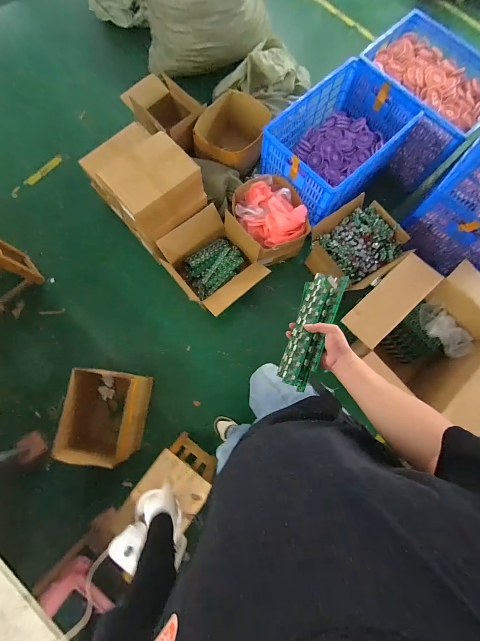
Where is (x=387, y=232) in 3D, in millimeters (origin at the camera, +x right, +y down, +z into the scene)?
(660, -391, 1285)

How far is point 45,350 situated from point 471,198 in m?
1.96

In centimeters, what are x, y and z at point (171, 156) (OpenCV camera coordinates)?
(-28.3, -67.5, 118.7)

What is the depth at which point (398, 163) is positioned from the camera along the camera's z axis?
1.44 metres

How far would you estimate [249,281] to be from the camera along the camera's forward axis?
4.270 feet

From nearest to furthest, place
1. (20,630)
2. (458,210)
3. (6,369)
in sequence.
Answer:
(20,630)
(458,210)
(6,369)

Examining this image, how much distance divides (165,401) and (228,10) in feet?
6.35

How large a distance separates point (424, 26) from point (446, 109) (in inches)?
15.59

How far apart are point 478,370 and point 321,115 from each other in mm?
1391

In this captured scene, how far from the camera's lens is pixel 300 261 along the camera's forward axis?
5.021ft

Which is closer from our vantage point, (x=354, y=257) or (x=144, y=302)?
(x=354, y=257)

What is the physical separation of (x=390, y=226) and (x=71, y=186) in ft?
5.56

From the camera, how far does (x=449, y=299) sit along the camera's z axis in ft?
4.01

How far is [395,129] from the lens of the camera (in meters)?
1.36

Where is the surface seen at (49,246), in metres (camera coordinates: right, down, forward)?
(-1.087, -0.424, 1.641)

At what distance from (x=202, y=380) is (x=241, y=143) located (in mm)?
1349

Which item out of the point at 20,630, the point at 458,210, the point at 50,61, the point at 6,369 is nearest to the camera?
the point at 20,630

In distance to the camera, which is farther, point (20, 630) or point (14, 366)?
point (14, 366)

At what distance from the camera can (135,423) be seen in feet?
3.92

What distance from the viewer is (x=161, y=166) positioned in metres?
1.17

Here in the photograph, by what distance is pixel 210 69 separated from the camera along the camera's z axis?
1610 millimetres

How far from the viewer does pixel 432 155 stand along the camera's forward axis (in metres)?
1.34

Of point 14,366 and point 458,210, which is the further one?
point 14,366
